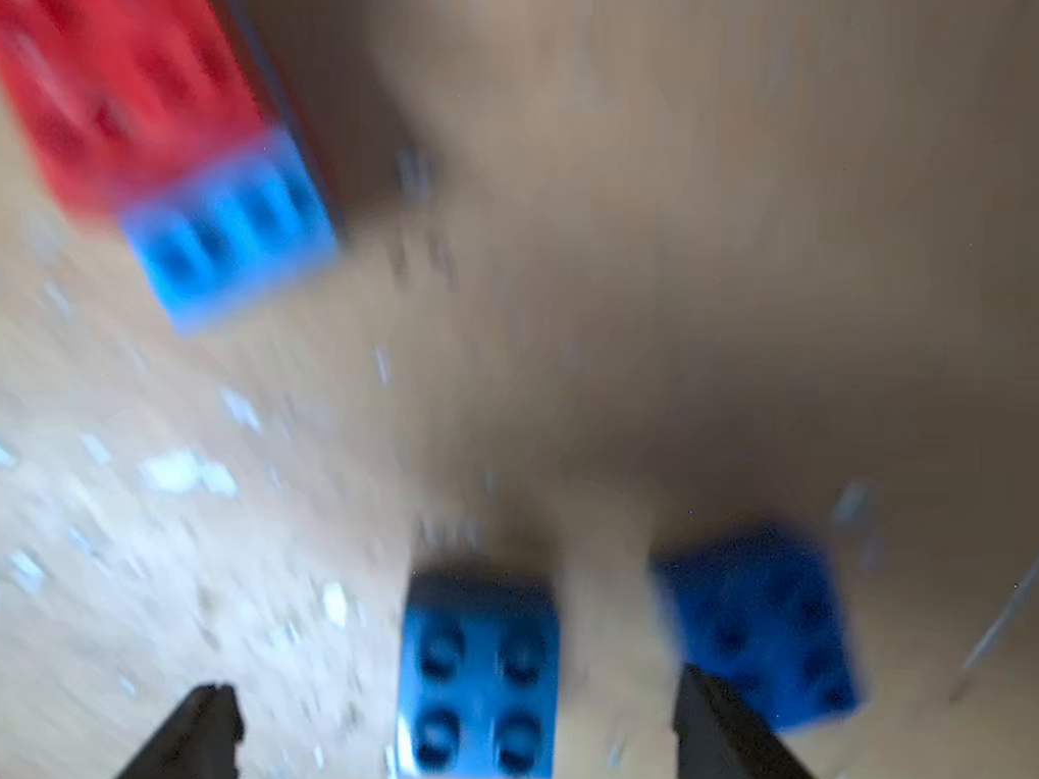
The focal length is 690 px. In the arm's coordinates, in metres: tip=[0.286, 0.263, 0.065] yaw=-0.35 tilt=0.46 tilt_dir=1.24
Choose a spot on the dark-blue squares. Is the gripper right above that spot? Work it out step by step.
Dark-blue squares: at (475, 680)
Going straight down, the gripper lands at: (439, 595)
Offset right in the picture ≈ 0.007 m
Offset up in the picture ≈ -0.013 m
Picture right, in the arm's axes = (cos(yaw), sin(yaw)) = (cos(-0.35), sin(-0.35)) = (0.939, -0.343)
Picture up, in the arm's axes = (-sin(yaw), cos(yaw)) = (0.343, 0.939)
Move = offset right * picture right + offset up * picture up = 0.007 * (0.939, -0.343) + (-0.013) * (0.343, 0.939) = (0.002, -0.015) m
Target = tip + move = (0.286, 0.263) + (0.002, -0.015) = (0.288, 0.248) m
Distance to move = sqrt(0.002^2 + (-0.015)^2) = 0.015 m
Lined up (within 0.02 m)? 0.015 < 0.02, so yes
